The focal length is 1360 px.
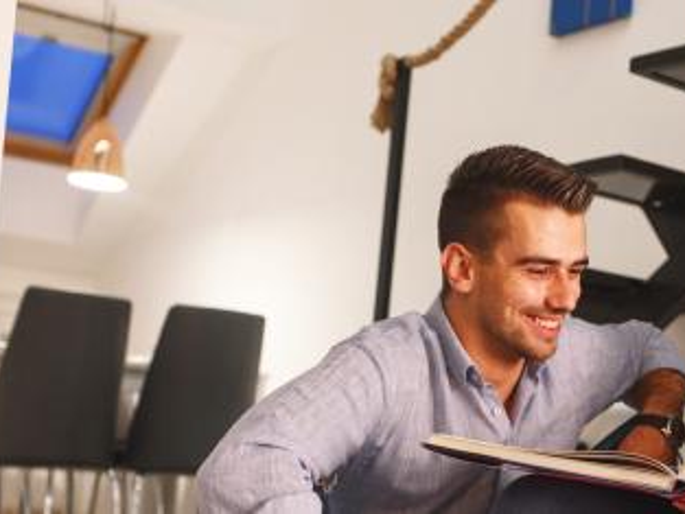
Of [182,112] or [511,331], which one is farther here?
[182,112]

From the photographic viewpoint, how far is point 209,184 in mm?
6118

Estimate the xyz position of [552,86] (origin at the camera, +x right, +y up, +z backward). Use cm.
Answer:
(59, 48, -379)

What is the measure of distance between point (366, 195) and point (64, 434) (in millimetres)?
1440

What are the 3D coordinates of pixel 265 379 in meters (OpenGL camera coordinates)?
(-0.29, -0.47, -5.22)

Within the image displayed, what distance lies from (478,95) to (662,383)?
2.59 metres

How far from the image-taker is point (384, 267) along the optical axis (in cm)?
320

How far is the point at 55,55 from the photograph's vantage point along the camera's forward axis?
20.9ft

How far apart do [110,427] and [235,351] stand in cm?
44

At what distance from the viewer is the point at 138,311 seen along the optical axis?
21.7 feet

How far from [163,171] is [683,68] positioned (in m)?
4.39

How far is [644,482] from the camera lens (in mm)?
1178

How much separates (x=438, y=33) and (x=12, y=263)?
3.13 m

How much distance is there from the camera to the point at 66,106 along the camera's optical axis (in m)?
6.65

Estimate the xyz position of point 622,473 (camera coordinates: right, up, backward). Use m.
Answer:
(0.25, -0.19, -1.20)

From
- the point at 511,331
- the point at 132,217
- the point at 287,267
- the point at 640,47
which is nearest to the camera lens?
the point at 511,331

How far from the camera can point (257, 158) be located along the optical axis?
5.71 metres

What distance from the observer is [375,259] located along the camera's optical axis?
181 inches

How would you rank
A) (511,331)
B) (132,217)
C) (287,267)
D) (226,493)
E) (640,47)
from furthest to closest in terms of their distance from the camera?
(132,217) > (287,267) > (640,47) > (511,331) > (226,493)

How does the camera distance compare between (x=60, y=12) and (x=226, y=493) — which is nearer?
(x=226, y=493)

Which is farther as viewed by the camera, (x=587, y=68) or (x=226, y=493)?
(x=587, y=68)

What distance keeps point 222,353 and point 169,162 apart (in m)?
2.51

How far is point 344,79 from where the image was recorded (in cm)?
502
